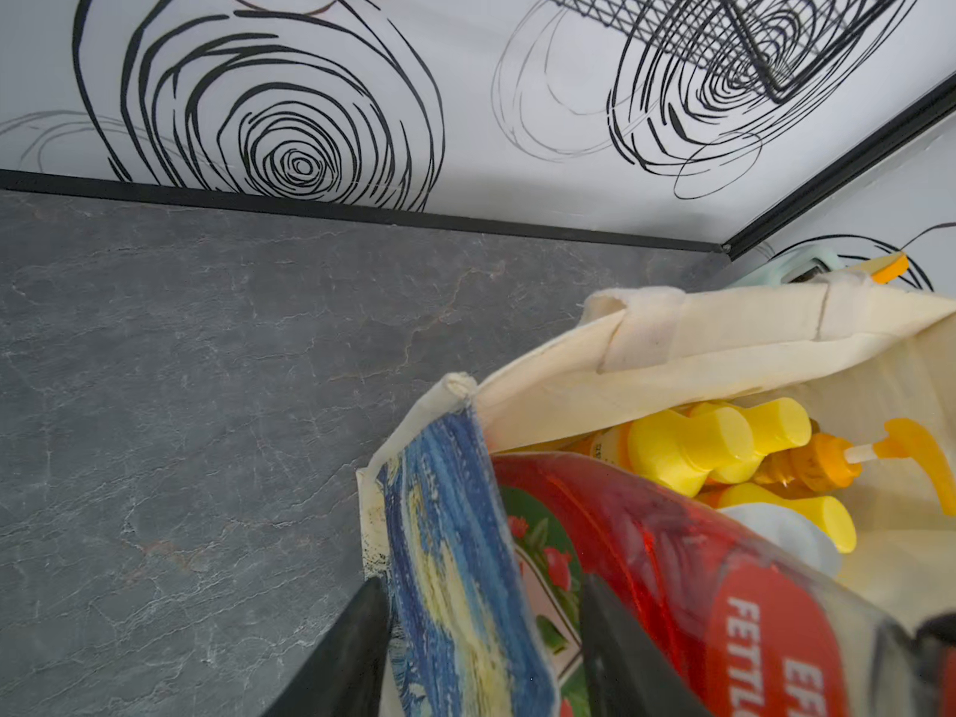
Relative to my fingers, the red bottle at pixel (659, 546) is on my right.
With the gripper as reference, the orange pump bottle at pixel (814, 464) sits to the right.
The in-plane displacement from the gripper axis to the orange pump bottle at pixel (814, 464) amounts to 21.9 centimetres right and 8.9 centimetres down.
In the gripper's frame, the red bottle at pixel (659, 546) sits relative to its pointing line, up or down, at 0.9 centimetres up.
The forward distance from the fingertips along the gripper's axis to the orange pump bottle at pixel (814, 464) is 14.6 centimetres.
